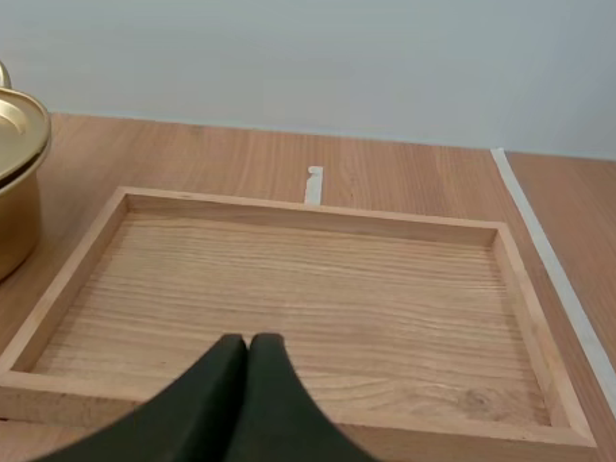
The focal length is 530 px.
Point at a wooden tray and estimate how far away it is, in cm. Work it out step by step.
Position in the image: (409, 322)
Endpoints: (39, 302), (558, 353)
Apparent size = sqrt((558 - 39)^2 + (353 - 302)^2) = 521 px
Actual size ≈ 25.8 cm
Depth = focal length * actual size / apparent size = 530 * 25.8 / 521 = 26.2 cm
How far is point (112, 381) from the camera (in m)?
0.242
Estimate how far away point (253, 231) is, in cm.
34.1
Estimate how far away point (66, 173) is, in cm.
40.1
